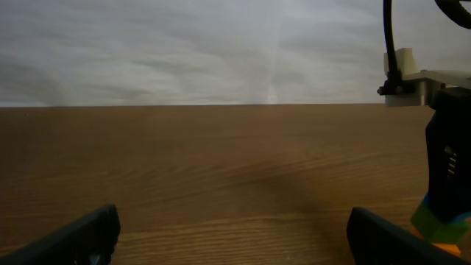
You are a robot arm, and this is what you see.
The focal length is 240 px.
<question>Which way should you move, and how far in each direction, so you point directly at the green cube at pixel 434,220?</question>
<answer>Right: 0.186 metres, then down: 0.095 metres.</answer>
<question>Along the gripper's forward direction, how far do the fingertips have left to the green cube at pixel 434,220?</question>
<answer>Roughly 0.095 metres.</answer>
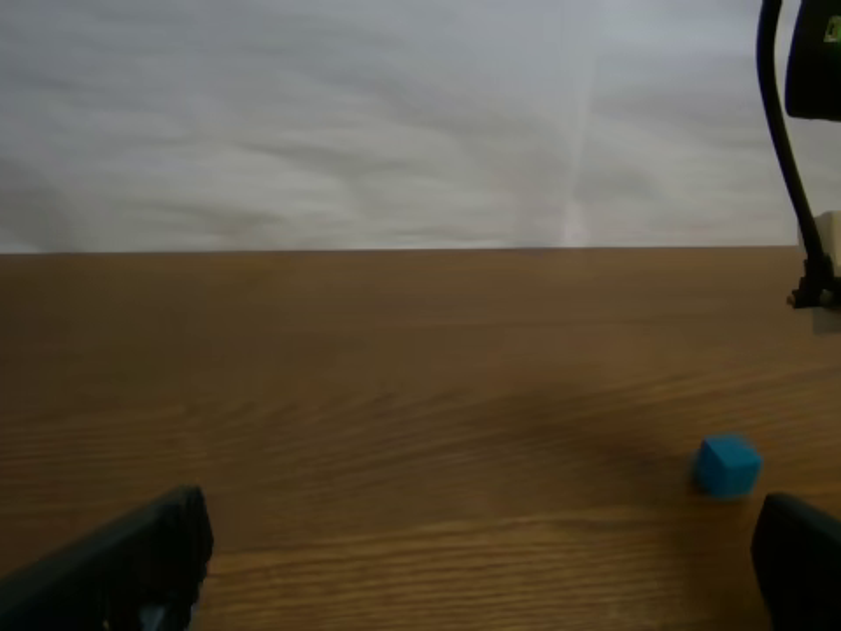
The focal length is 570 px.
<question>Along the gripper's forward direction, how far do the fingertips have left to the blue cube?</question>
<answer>Roughly 0.199 metres.</answer>
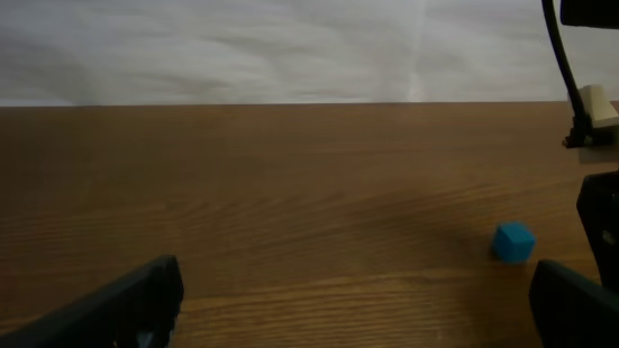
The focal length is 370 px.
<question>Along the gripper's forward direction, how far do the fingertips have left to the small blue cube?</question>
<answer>Roughly 0.199 metres.</answer>
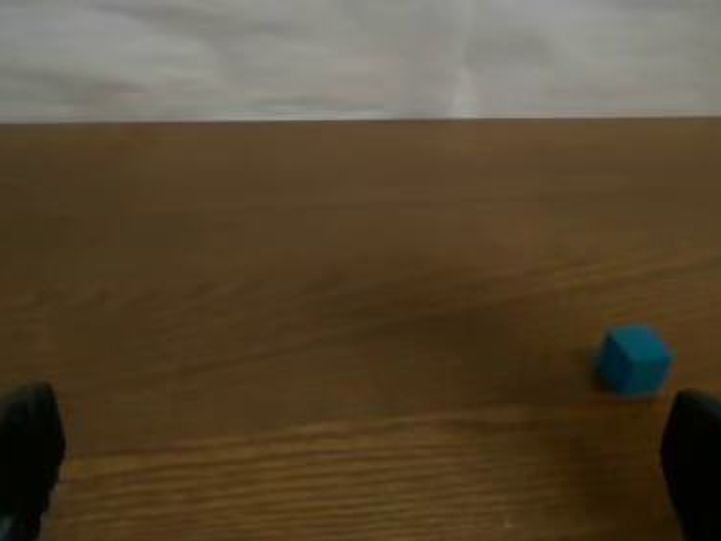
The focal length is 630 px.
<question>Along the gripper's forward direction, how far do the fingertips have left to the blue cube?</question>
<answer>Roughly 0.199 metres.</answer>
